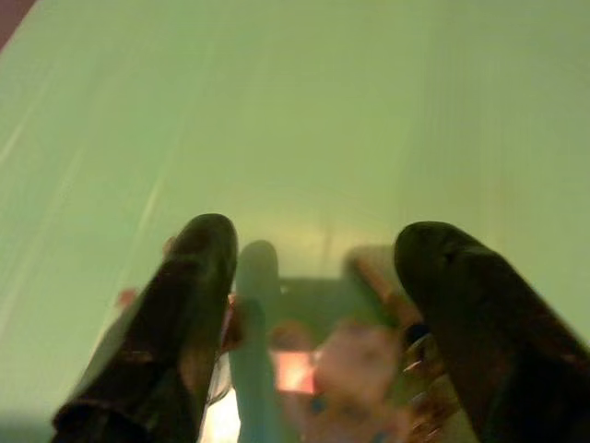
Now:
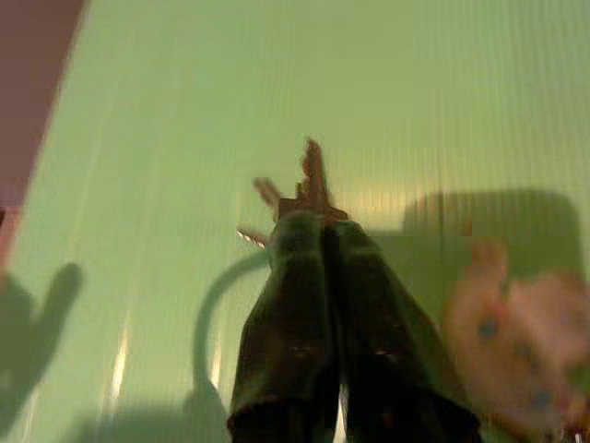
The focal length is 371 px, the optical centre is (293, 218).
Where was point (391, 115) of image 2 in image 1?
[276, 174]
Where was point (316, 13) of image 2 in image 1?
[237, 65]
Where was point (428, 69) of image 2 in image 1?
[317, 140]
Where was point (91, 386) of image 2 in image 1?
out of view
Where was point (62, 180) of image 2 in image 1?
out of view
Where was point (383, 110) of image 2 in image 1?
[271, 168]
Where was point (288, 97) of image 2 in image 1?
[191, 136]
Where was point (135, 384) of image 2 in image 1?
out of view
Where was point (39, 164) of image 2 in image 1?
out of view
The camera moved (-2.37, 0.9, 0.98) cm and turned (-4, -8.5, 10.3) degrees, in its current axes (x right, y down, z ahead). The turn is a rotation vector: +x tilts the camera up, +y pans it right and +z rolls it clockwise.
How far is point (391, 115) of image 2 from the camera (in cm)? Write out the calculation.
Match in image 1: (276, 174)
Lens distortion: small
Corrected for the turn = (276, 174) rotated by (4, 8.5, -10.3) degrees = (321, 146)
Disparity in x = 321 - 391 = -70 px
Pixels from centre = 321 - 293 = 28 px
Depth = (focal length * move right - pixels from centre * move ahead) / disparity = (371 * (-2.37) - 28 * 0.98) / (-70) = (-879.27 - 27.44) / (-70) = -906.71 / (-70) = 13.0 cm
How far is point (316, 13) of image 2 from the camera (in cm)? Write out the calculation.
Match in image 1: (237, 65)
Lens distortion: small
Corrected for the turn = (237, 65) rotated by (4, 8.5, -10.3) degrees = (262, 45)
Disparity in x = 262 - 316 = -54 px
Pixels from centre = 262 - 293 = -31 px
Depth = (focal length * move right - pixels from centre * move ahead) / disparity = (371 * (-2.37) - (-31) * 0.98) / (-54) = (-879.27 - (-30.38)) / (-54) = -848.89 / (-54) = 15.7 cm
